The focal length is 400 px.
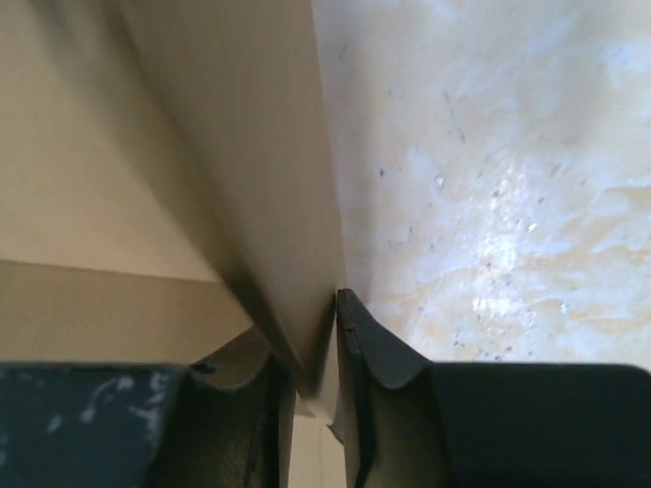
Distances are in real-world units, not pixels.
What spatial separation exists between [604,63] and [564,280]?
9.2 cm

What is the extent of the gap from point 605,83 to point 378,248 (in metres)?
0.116

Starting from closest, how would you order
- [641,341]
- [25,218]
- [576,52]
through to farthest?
[576,52] → [641,341] → [25,218]

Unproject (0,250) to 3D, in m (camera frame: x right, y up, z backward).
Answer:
(-0.188, -0.002, -0.228)

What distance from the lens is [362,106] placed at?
17.9 centimetres

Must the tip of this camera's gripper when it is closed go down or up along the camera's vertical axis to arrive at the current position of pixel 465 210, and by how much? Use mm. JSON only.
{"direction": "up", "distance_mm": 37}

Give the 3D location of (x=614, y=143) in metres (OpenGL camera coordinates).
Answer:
(0.121, 0.043, -0.164)

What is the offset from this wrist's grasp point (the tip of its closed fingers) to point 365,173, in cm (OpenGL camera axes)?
(2.2, 5.5, -3.7)

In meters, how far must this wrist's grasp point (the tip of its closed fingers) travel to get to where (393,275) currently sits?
0.061

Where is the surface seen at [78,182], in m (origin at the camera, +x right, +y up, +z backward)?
(-0.123, 0.032, -0.197)

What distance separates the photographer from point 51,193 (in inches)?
7.97

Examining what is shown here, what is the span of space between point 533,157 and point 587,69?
38mm

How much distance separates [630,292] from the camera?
179mm

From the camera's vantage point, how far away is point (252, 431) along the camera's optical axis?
0.174 feet

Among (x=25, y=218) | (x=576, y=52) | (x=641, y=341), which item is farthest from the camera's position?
(x=25, y=218)

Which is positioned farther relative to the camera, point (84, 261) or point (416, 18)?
point (84, 261)

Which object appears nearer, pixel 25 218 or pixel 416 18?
pixel 416 18

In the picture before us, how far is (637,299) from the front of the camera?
7.04 inches

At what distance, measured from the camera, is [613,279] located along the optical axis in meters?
0.178

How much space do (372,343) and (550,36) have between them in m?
0.149

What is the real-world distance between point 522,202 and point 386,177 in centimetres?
6.2

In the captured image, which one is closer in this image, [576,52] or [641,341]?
[576,52]

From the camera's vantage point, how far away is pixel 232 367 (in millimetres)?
76

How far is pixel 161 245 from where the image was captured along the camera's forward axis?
209mm

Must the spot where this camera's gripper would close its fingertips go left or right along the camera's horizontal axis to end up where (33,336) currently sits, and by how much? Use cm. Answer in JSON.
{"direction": "left", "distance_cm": 15.3}

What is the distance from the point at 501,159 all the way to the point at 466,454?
0.548 feet

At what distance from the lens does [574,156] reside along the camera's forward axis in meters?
0.168
